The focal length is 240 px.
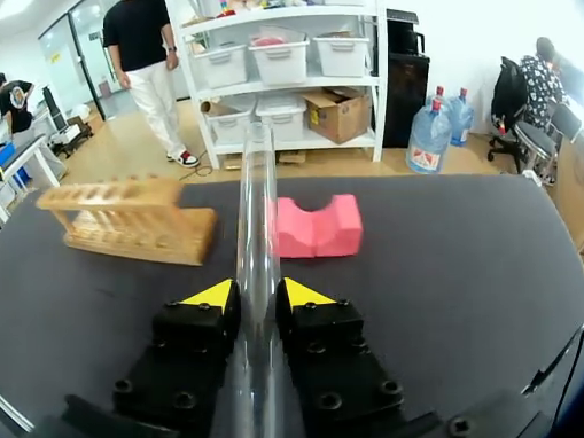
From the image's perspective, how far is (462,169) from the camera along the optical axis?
142.8 cm

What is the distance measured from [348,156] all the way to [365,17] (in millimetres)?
1035

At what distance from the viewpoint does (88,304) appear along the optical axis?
0.188 m

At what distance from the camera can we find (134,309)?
192 millimetres

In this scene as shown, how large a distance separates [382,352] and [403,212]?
15.6 cm

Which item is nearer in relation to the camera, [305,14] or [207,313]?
[207,313]

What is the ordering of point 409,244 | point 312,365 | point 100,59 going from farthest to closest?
point 100,59 > point 409,244 > point 312,365

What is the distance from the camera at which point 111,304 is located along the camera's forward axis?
0.630 feet

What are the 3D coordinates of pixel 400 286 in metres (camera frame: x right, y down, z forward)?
(0.099, 0.062, 0.199)

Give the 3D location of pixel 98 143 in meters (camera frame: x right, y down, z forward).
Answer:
(-2.568, -0.948, 2.353)

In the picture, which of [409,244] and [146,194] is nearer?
[146,194]

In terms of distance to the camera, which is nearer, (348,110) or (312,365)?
(312,365)

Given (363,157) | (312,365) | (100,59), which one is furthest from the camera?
(100,59)

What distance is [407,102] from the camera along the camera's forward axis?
1.368 m

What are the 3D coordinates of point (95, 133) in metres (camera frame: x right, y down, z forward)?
(-3.017, -1.261, 2.667)

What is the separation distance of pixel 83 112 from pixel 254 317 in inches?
168.37

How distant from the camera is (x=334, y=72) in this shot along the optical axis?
1.137 metres

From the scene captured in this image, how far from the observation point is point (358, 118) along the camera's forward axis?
1.390 metres

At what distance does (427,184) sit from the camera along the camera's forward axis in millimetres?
284

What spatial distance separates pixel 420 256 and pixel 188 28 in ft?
4.772

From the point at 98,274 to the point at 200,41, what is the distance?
1.801 m

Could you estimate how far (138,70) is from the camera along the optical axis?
113.4cm

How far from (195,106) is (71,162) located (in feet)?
7.961
